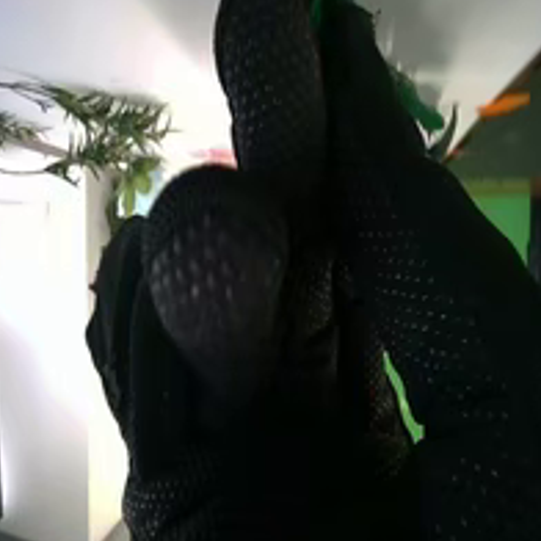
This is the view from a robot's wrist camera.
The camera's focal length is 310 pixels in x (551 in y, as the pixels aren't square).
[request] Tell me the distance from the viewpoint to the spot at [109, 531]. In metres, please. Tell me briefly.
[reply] That's 3.052 m.
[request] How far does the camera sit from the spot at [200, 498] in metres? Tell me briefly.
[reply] It's 0.071 m away.
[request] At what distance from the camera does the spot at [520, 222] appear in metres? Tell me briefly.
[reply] 0.464 m.
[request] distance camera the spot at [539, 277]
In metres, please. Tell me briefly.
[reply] Roughly 0.448 m from the viewpoint.
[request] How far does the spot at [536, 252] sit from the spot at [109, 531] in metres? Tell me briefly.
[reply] Straight line: 3.571 m.
